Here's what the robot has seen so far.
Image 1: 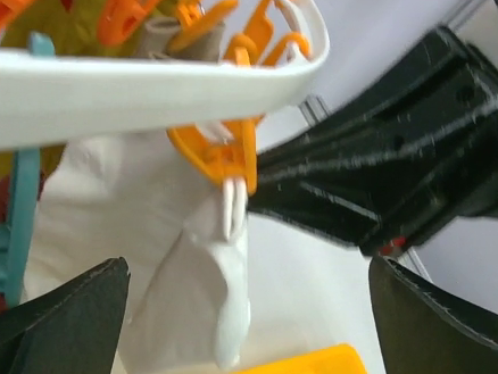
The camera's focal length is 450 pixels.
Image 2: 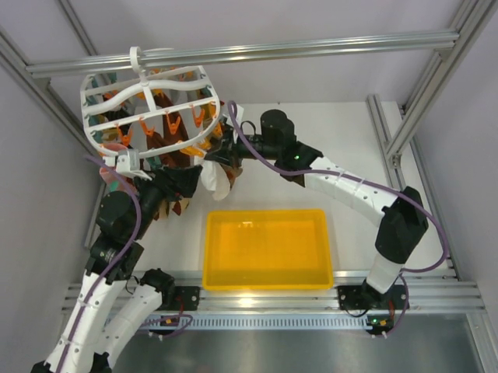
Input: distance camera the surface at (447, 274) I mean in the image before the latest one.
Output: Roughly 35.3 inches.
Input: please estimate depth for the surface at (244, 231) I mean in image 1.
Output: Maybe 7.7 inches.
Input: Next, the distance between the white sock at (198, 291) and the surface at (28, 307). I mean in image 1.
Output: ~4.4 inches
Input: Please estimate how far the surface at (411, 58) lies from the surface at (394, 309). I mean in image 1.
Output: Straight line: 5.0 inches.
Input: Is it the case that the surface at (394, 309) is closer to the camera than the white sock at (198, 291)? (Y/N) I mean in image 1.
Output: Y
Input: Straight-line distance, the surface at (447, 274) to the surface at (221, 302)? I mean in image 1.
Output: ~32.6 inches
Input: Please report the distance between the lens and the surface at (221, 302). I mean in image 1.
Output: About 7.5 inches.
